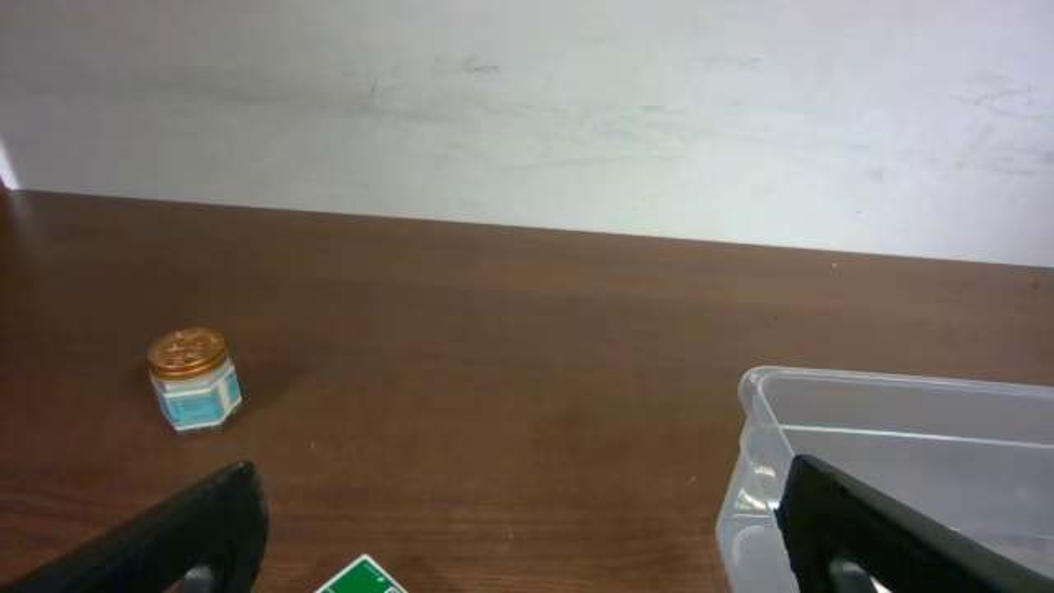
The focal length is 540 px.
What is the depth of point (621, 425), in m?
0.358
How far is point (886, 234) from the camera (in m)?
0.639
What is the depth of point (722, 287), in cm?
54.2
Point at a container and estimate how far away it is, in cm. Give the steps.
Position in the image: (191, 368)
Edge pixels: (178, 332), (209, 426)
Size in pixels = √((209 - 178)² + (426 - 332)²) = 99 px
Real size ≈ 5.9 cm
Depth = focal length · real size / size in pixels = 540 · 5.9 / 99 = 32.2 cm
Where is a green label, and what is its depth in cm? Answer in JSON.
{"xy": [364, 569], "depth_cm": 22.8}
